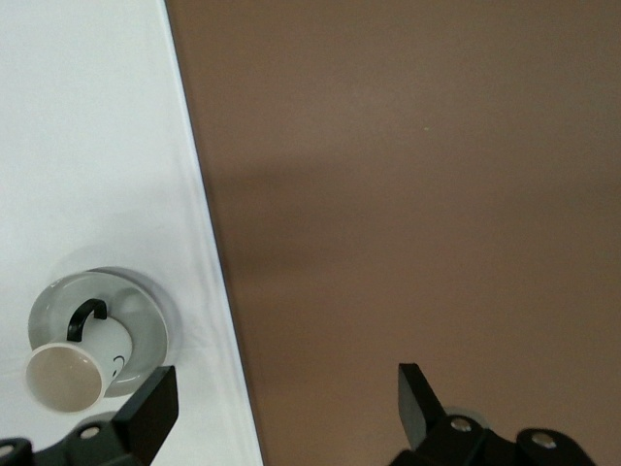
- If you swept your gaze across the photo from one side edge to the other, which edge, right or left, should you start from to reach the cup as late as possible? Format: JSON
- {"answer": "right"}
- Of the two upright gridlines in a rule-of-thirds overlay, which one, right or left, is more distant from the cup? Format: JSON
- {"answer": "right"}
